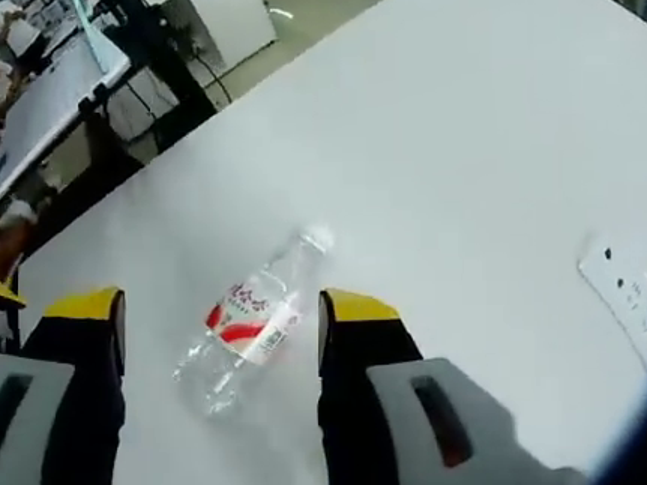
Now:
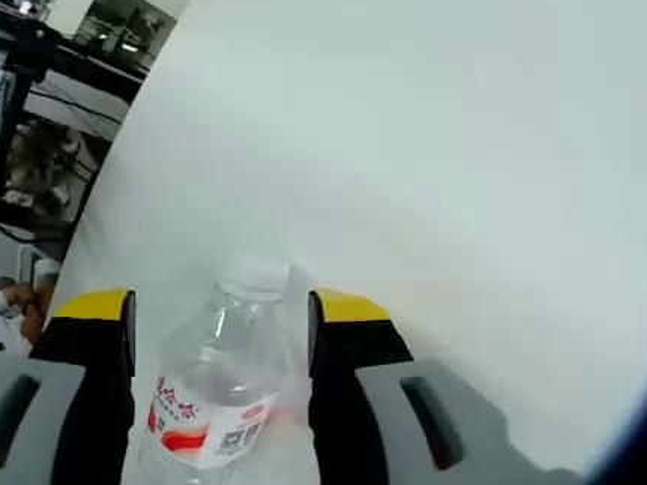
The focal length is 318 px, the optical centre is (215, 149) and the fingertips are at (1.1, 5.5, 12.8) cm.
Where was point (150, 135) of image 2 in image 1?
[221, 149]
